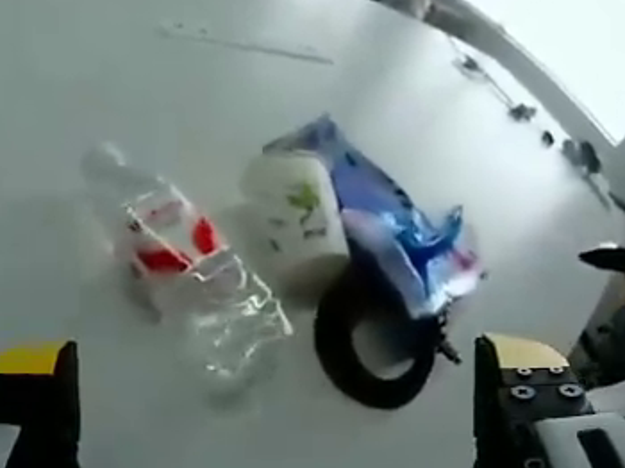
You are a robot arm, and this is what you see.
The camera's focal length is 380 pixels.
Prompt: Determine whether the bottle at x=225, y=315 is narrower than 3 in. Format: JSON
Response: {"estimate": true}

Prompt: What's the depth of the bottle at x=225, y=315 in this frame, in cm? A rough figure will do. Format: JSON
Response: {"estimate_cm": 24}

